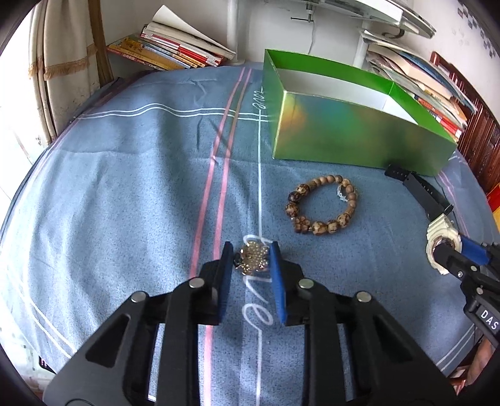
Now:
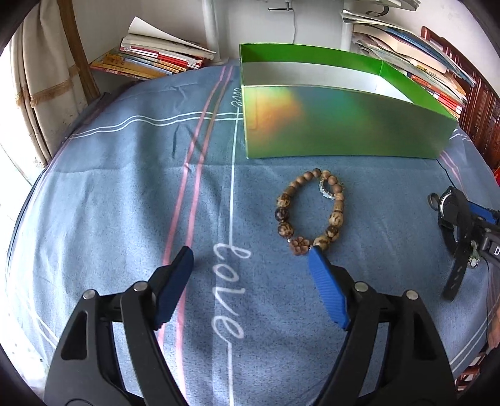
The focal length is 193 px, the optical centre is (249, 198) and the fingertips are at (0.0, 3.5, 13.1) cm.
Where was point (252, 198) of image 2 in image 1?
[279, 195]
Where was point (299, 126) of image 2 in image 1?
[320, 134]
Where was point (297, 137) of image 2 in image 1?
[318, 144]
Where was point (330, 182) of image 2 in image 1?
[347, 190]
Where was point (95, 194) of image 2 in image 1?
[109, 177]
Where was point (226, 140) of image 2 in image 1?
[250, 139]
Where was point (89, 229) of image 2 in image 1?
[101, 212]
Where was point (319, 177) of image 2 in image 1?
[339, 183]
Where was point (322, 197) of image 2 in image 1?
[339, 200]
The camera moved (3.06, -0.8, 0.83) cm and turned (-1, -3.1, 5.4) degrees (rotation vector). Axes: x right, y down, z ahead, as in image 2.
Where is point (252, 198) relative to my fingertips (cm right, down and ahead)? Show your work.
Same point in image 1: (279, 195)
Lens distortion: small
With the camera's turn undone = (279, 195) rotated by (1, 3.1, -5.4) degrees = (289, 188)
Parallax in x = 289 - 252 = 37 px
Pixels from centre = 289 - 249 = 40 px
Depth = (focal length · move right - pixels from centre · move ahead) / parallax = (193 · 3.06 - 40 · 0.83) / 37 = (590.58 - 33.2) / 37 = 557.38 / 37 = 15.1 cm
Right of the camera = (x - centre x) · depth / focal length = (252 - 249) · 15.1 / 193 = 0.2 cm
Down from the camera = (y - centre y) · depth / focal length = (198 - 198) · 15.1 / 193 = 0.0 cm
Offset = (right, down, depth) - fingertips = (0.2, 0.0, 15.1) - (0.0, 3.5, 13.1) = (0.2, -3.5, 2.0) cm
If I closed now, would that point be between the fingertips? no
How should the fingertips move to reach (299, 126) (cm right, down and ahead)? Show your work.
Same point in image 1: (320, 134)
Lens distortion: too large to triangulate
Estimated depth ≈ 14.4 cm
Right of the camera ≈ 4.0 cm
Down from the camera ≈ -5.8 cm
Offset = (right, down, depth) - fingertips = (4.0, -5.8, 14.4) - (0.0, 3.5, 13.1) = (4.0, -9.3, 1.3) cm
If I closed now, would that point be between the fingertips? no
